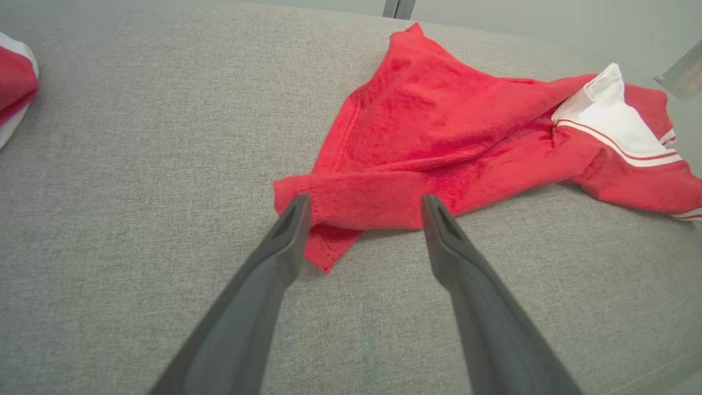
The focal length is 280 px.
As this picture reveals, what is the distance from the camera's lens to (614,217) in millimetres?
232

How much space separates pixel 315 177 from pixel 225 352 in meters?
0.098

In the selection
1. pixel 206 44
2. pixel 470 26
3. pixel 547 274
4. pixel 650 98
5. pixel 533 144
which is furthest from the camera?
pixel 470 26

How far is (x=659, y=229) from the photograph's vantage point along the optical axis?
0.240 m

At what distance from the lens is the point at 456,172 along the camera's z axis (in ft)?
0.673

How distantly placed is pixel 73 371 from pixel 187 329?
53 mm

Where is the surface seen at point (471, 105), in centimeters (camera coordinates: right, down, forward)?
(10.0, -7.6, 22.3)

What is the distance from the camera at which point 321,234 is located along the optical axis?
0.553ft

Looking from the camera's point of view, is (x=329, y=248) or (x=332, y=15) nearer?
(x=329, y=248)

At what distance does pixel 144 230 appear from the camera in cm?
16.0

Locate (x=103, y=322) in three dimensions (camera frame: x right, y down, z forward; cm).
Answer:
(-12.5, 6.4, 13.7)

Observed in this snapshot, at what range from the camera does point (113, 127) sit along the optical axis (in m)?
0.192

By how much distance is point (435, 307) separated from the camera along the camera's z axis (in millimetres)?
171

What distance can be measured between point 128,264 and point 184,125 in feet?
0.342

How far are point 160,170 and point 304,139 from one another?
3.94 inches

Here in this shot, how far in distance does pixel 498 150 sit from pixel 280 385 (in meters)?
0.221

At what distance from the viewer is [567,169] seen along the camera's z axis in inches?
8.13

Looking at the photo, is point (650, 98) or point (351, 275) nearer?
point (351, 275)

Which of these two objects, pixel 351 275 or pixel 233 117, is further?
pixel 233 117

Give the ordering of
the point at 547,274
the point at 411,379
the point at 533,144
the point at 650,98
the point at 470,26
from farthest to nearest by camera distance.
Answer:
the point at 470,26
the point at 650,98
the point at 533,144
the point at 547,274
the point at 411,379

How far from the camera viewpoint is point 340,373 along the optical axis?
5.83 inches

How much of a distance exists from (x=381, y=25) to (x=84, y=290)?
1.301 feet

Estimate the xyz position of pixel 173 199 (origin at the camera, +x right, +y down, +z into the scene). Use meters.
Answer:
(-0.111, 0.001, 0.172)
